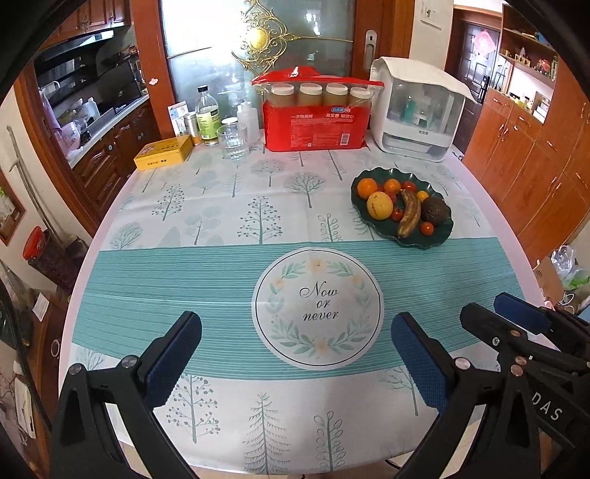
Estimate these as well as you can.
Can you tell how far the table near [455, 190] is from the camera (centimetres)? Somewhere near 51.0 centimetres.
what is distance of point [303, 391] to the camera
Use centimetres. It's 25.9 centimetres away.
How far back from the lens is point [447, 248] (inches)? I'd estimate 15.5 inches.
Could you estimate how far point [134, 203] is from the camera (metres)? It's 0.482 metres away.
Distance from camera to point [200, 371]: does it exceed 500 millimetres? no
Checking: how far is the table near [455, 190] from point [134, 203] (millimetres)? I'd say 881 millimetres.
